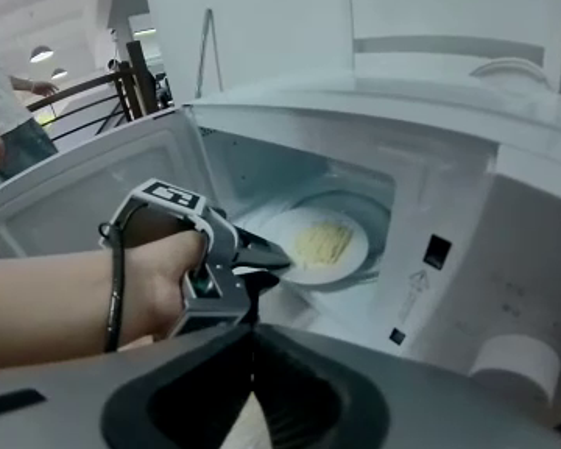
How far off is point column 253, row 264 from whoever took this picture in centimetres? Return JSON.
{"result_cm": 24.7}

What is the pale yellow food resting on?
A white plate

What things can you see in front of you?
I can see an open white microwave, a plate of pale yellow food, a hand holding a gripper, a railing and part of another person.

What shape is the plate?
Round

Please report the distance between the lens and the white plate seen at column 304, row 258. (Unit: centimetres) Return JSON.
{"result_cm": 31.0}

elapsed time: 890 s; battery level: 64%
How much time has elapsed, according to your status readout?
The elapsed time is 890 s.

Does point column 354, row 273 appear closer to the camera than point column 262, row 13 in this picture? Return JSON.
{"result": true}

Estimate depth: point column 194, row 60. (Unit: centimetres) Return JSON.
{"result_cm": 84.9}

